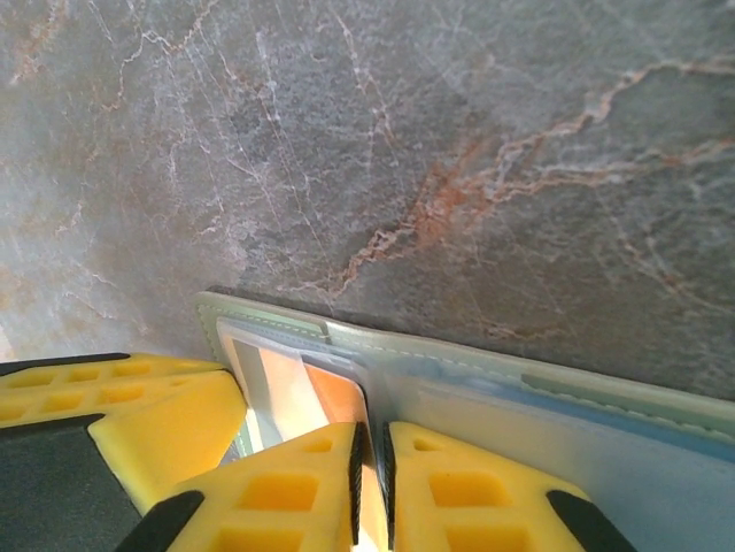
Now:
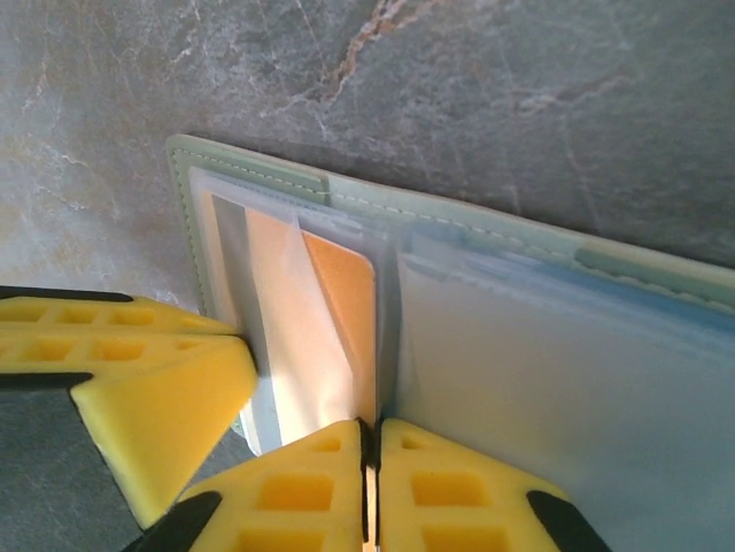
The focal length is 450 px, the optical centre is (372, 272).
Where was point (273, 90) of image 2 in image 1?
[288, 274]
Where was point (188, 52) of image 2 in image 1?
[213, 230]
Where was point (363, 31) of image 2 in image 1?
[361, 253]
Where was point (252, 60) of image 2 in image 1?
[269, 249]
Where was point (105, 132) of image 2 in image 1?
[135, 266]
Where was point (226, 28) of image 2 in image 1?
[246, 222]
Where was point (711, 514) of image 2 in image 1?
out of view
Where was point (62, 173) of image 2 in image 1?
[91, 286]
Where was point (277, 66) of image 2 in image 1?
[291, 258]
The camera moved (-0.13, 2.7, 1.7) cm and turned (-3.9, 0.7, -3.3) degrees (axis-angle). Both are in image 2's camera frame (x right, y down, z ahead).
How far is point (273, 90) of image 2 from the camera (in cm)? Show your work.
Match in image 1: (288, 274)
Lens distortion: small
With the camera's turn undone = (288, 274) rotated by (3.9, -0.7, 3.3) degrees = (283, 238)
Disparity in y = 238 − 90 = 148 px
Pixels from centre = 238 − 272 = -34 px
Depth = (focal length × move down − pixels from centre × move ahead) / disparity = (450 × 2.7 − (-34) × 1.7) / 148 = (1215 − (-57.8)) / 148 = 1272.8 / 148 = 8.6 cm
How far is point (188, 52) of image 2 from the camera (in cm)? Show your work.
Match in image 1: (213, 230)
Lens distortion: small
With the camera's turn undone = (213, 230) rotated by (3.9, -0.7, 3.3) degrees = (209, 189)
Disparity in y = 189 − 52 = 137 px
Pixels from centre = 189 − 272 = -83 px
Depth = (focal length × move down − pixels from centre × move ahead) / disparity = (450 × 2.7 − (-83) × 1.7) / 137 = (1215 − (-141.1)) / 137 = 1356.1 / 137 = 9.9 cm
